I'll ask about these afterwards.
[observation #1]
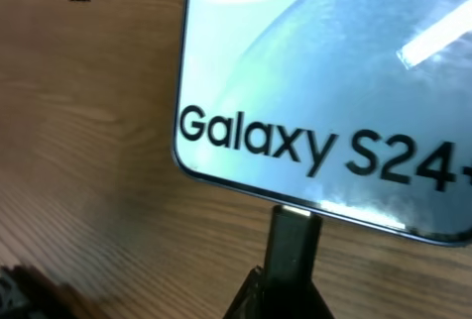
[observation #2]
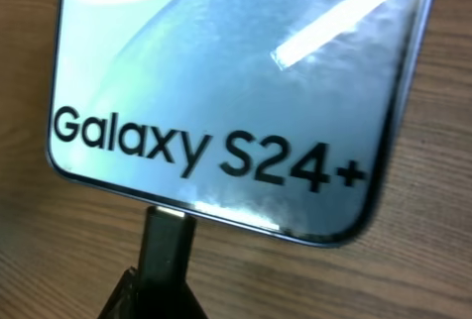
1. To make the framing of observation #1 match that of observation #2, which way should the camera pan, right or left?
right
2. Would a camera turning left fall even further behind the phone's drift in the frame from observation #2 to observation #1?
yes
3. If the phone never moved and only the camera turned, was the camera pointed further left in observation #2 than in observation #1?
no
